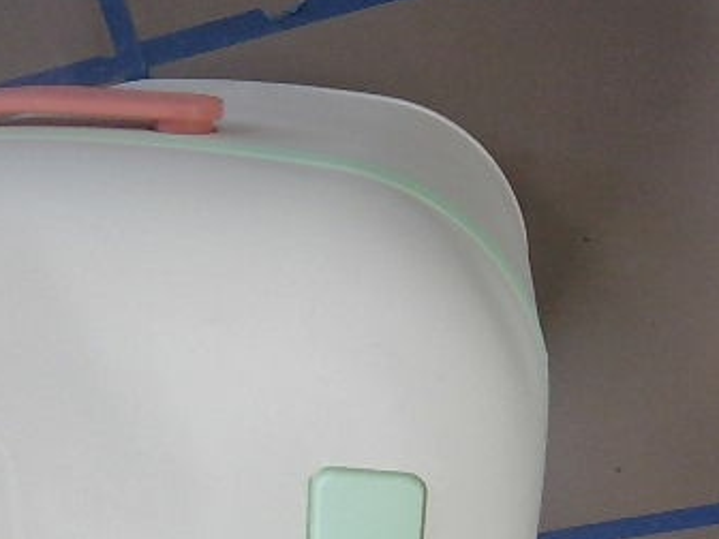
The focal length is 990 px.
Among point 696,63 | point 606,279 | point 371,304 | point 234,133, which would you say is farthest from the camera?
point 606,279

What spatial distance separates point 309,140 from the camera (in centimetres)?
24.4

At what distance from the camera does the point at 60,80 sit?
0.388 metres

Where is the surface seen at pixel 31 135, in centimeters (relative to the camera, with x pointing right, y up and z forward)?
(-7.4, 3.0, 22.9)

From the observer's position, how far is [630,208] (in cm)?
37.0

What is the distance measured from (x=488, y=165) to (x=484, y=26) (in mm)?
62

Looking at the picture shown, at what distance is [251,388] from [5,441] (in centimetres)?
5.9

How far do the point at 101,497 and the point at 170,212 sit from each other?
67 mm

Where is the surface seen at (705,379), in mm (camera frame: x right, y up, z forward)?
(138, -44, 387)

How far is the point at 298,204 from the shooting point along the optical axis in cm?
21.1

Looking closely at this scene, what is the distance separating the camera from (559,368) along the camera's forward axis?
0.395m

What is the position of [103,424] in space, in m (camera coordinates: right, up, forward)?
(-0.056, -0.034, 0.218)

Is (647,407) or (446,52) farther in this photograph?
(647,407)

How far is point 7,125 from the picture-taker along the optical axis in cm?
24.5

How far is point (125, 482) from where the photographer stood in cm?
22.2

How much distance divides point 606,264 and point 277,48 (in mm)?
149

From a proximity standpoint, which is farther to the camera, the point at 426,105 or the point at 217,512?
the point at 426,105

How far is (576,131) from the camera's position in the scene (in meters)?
0.364

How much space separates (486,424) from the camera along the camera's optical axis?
0.212m

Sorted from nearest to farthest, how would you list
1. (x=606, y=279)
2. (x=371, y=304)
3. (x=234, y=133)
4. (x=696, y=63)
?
(x=371, y=304) < (x=234, y=133) < (x=696, y=63) < (x=606, y=279)

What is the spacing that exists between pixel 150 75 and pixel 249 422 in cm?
20.7

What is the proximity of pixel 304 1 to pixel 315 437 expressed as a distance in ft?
0.666

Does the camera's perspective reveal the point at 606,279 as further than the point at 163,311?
Yes
